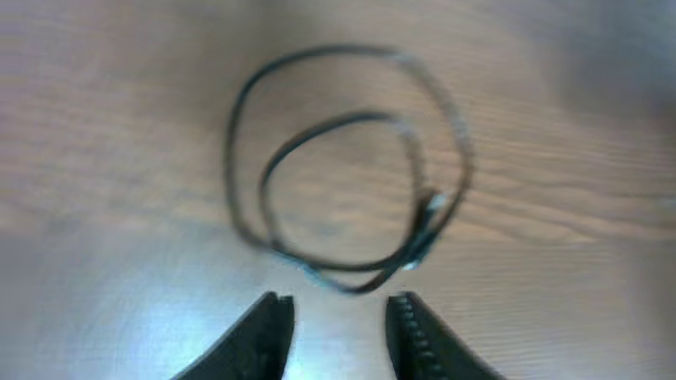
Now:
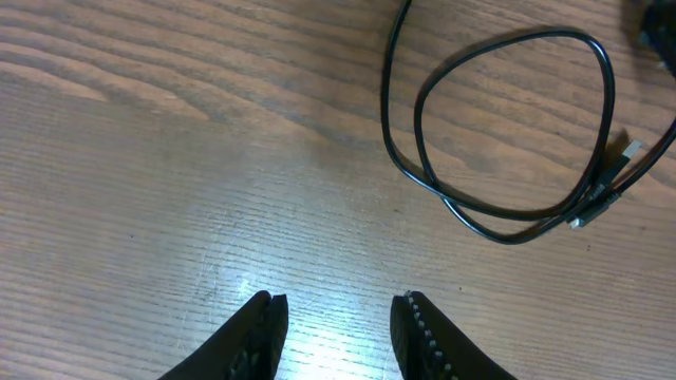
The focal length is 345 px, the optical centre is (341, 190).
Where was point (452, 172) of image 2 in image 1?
[305, 241]
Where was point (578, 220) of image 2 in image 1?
[410, 263]
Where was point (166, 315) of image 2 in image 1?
out of view
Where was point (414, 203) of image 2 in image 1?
[273, 274]
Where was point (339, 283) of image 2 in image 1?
hidden
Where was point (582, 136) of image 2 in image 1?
[401, 195]
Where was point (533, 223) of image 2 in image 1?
[378, 272]
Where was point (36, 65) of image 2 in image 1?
out of view
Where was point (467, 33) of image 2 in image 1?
[296, 125]
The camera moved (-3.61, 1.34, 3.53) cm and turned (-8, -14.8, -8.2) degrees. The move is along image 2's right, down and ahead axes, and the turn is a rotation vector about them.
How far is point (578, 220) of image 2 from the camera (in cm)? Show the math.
In image 1: (410, 263)
Lens distortion: small
With the camera's turn undone = (410, 263) rotated by (8, 14.8, 8.2) degrees = (498, 234)
Parallax in x = 498 - 578 = -80 px
Pixels from centre = 498 - 341 = 157 px
Depth = (focal length * move right - pixels from centre * move ahead) / parallax = (345 * (-3.61) - 157 * 3.53) / (-80) = (-1245.45 - 554.21) / (-80) = -1799.66 / (-80) = 22.5 cm
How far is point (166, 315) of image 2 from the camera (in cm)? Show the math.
In image 1: out of view, so can't triangulate
Depth by eye ~ 21.7 cm
